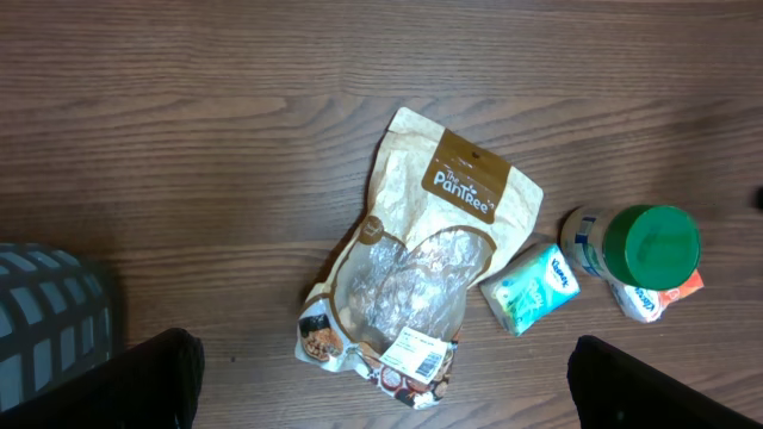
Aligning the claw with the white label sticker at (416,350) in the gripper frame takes 1.1 in to the right and 6.2 in down.
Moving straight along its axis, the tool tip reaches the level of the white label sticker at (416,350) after 6.2 in.
